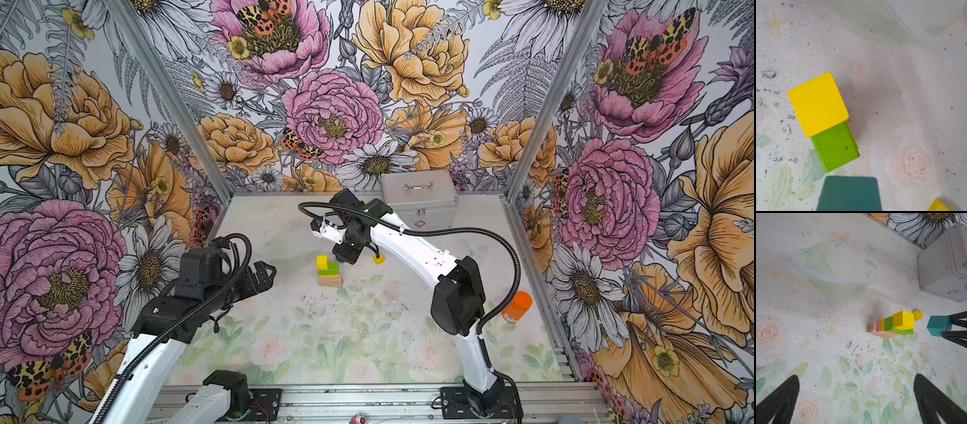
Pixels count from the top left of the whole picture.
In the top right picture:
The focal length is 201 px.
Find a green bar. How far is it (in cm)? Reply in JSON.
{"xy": [836, 146], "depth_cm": 15.1}
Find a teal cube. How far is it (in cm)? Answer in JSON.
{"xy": [848, 209], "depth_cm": 8.7}
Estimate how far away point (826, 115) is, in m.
0.123
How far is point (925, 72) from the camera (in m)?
0.260
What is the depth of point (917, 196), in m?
0.260
